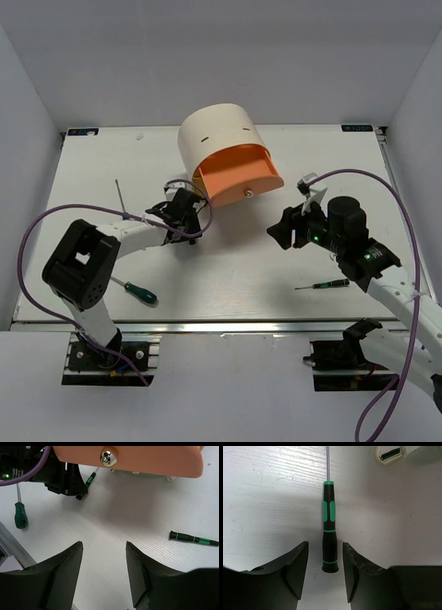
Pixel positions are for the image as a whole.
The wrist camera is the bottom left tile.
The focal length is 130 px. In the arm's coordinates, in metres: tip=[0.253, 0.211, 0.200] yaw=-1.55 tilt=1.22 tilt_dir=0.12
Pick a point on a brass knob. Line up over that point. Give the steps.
Brass knob: pixel (108, 457)
Where the gripper would land: (126, 560)
Offset right in the picture ≈ 0.010 m, after correcting for the viewing angle (in raw pixels, the point is left of the landing spot)
Offset up in the picture ≈ 0.099 m
Picture right, in the arm's axes = (cos(yaw), sin(yaw)) = (cos(-1.55), sin(-1.55)) = (0.021, -1.000)
Picture up, in the arm's axes = (-sin(yaw), cos(yaw)) = (1.000, 0.021)
Move = offset right · picture right + offset up · picture up = 0.010 · (0.021, -1.000) + 0.099 · (1.000, 0.021) = (0.099, -0.008) m
Goal = tip + move = (0.253, 0.211) + (0.099, -0.008) = (0.352, 0.203) m
Distance to move = √(0.099² + (-0.008)²) = 0.099 m
Lined up to begin with (within 0.02 m)? 0.099 ≥ 0.02, so no
